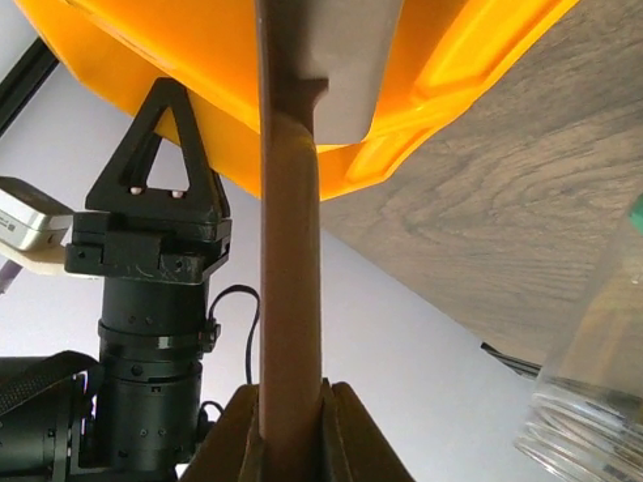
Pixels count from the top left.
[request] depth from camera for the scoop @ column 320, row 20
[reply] 3.3 inches
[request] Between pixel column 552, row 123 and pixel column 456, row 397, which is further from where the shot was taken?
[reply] pixel column 456, row 397
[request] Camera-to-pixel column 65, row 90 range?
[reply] 25.0 inches
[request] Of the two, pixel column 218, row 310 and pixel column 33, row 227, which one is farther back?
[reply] pixel column 218, row 310
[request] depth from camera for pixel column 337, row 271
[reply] 28.4 inches
